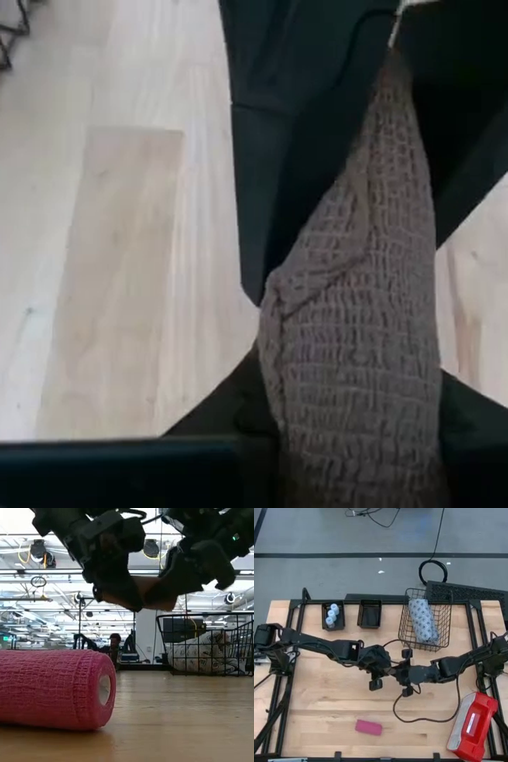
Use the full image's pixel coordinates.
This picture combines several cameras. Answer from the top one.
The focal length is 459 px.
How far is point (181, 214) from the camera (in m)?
0.220
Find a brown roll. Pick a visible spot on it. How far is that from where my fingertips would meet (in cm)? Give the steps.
Where the fingertips would meet: at (324, 340), depth: about 11.0 cm
Brown roll: at (347, 370), depth: about 6.5 cm
Forward = object depth - fingertip depth = 6.5 - 11.0 = -4.5 cm
Right of the fingertips: about -0.1 cm
Down from the fingertips: about -0.3 cm
Straight-line distance = sqrt(forward^2 + right^2 + down^2) = sqrt((-4.5)^2 + (-0.1)^2 + (-0.3)^2) = 4.5 cm
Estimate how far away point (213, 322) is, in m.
0.204
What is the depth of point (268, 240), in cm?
8.4
